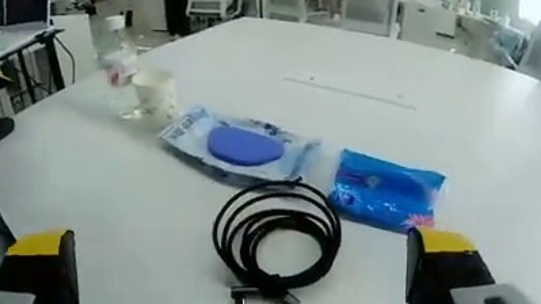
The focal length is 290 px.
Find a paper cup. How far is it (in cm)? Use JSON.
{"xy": [156, 86], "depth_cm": 41.2}
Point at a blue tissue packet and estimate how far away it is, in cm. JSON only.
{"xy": [378, 192], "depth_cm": 28.9}
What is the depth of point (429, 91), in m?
0.56
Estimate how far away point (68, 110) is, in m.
0.52
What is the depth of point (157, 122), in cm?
44.5
